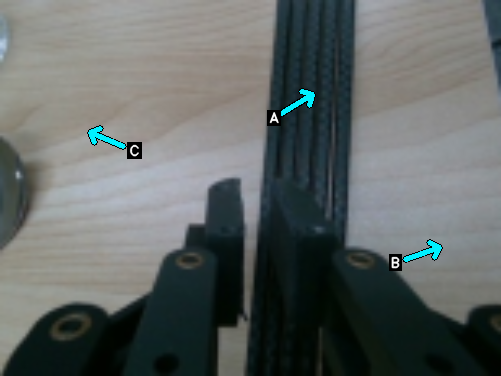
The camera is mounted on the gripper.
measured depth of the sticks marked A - 13.4 cm
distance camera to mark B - 11.3 cm
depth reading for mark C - 15.3 cm
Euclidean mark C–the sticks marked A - 10.1 cm
